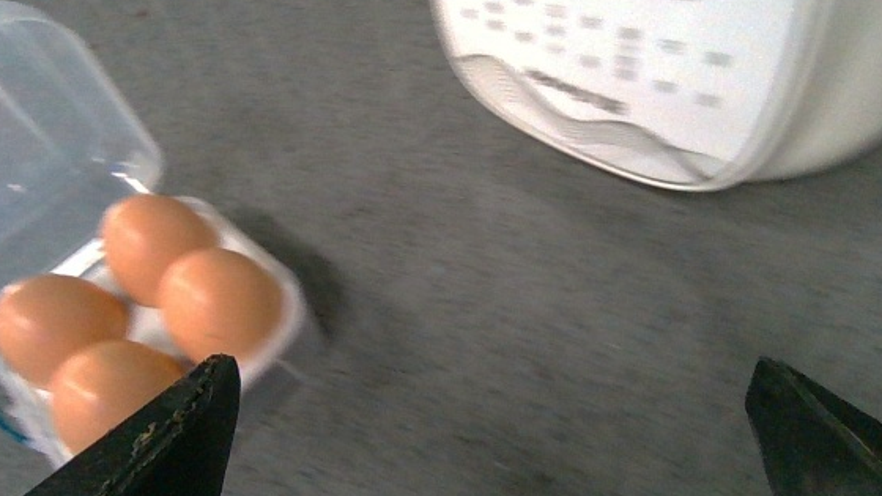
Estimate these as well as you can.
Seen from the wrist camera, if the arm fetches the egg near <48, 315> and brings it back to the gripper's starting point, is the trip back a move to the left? no
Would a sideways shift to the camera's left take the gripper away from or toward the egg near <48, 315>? toward
